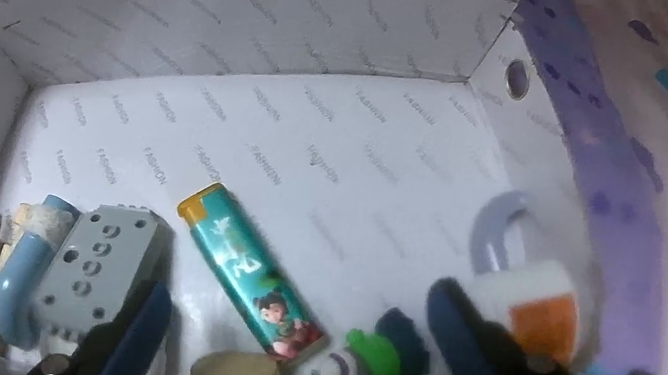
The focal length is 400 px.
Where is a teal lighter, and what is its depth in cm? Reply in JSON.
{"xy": [252, 267], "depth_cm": 14.9}
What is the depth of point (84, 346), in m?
0.07
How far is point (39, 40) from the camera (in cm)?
17.3
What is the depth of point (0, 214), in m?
0.16
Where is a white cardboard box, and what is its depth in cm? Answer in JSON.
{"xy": [235, 28], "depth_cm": 17.9}
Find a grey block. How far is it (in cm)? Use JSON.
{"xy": [103, 267], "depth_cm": 13.5}
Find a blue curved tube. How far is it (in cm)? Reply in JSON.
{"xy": [25, 280], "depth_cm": 13.3}
